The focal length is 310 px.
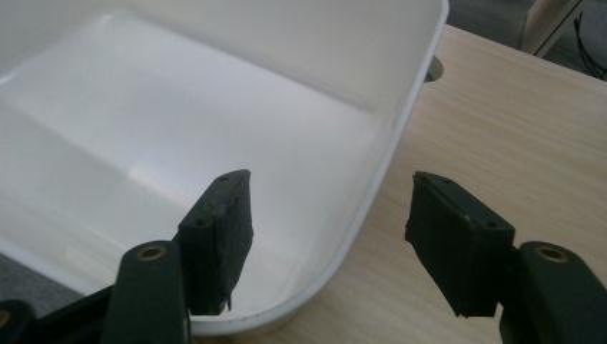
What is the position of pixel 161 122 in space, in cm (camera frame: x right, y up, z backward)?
(-9.9, 3.4, -21.8)

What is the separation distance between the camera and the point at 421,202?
0.09 m

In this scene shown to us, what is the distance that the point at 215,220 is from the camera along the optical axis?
0.227 feet

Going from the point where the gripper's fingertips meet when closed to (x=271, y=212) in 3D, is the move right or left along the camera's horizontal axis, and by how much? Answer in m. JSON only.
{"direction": "left", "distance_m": 0.028}

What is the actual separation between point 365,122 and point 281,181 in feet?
0.26

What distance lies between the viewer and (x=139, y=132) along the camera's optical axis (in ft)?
0.70

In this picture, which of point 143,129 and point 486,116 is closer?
point 143,129

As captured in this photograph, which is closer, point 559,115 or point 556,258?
point 556,258

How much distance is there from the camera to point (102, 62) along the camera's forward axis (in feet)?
0.80

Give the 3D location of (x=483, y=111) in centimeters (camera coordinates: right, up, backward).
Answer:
(15.0, 5.0, -25.8)

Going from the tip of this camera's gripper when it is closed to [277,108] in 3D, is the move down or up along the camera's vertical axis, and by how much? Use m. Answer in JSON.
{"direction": "up", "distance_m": 0.053}

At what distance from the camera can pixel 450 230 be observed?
0.08 m

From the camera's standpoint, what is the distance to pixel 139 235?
0.17 meters

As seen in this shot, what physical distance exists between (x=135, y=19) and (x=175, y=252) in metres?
0.28

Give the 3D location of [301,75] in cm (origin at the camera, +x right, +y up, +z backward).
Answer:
(-0.1, 7.6, -24.5)

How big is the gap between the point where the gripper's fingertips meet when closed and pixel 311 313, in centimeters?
8.3

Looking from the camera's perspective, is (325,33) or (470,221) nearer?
(470,221)

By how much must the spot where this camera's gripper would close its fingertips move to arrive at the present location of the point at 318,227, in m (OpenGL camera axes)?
(0.000, -0.026, -0.073)

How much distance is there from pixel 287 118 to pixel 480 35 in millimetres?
1844

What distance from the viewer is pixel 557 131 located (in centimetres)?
25.3

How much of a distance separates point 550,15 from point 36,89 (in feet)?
6.37

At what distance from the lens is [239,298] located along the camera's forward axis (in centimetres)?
16.0

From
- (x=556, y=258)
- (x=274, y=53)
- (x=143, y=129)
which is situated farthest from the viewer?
(x=274, y=53)

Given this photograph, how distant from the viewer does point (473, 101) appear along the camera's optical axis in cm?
26.4

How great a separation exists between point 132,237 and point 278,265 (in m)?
0.08

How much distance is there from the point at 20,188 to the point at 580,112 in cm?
42.1

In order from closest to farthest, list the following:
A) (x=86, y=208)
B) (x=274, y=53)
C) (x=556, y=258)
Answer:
(x=556, y=258), (x=86, y=208), (x=274, y=53)
